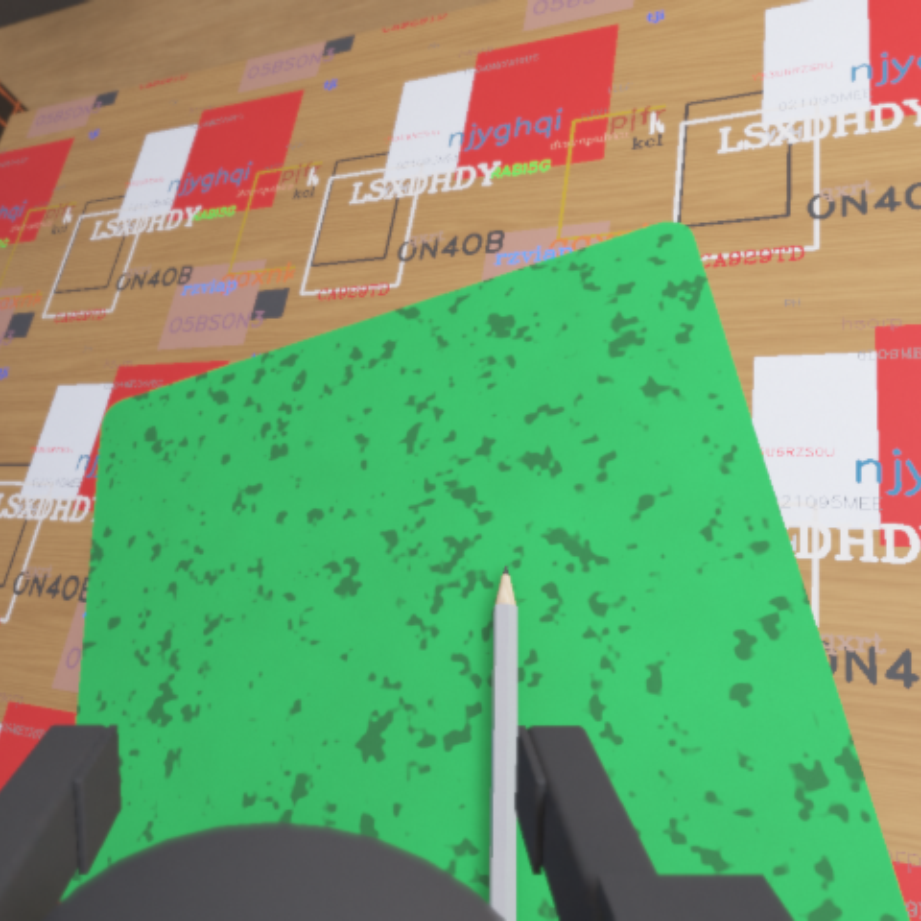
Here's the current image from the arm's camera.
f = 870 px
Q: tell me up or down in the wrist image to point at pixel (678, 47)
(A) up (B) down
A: A
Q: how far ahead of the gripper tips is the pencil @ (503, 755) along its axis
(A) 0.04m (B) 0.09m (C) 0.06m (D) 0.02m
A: B
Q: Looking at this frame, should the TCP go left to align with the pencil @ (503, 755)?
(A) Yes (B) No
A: B
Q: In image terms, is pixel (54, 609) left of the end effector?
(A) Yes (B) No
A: A
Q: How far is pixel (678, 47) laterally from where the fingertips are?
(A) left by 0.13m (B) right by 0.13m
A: B
